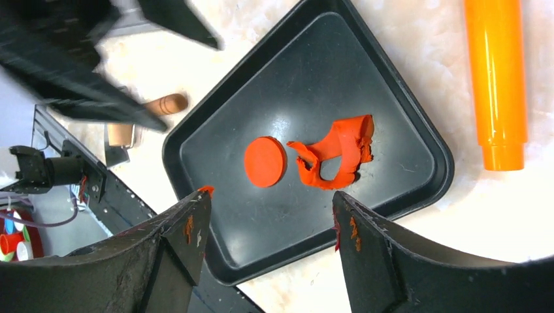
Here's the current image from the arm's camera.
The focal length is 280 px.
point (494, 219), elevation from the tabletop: 0.0 in
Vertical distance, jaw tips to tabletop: 6.9 in
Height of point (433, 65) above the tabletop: 0.0 in
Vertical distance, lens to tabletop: 11.7 in
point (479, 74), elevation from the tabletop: 1.0 in
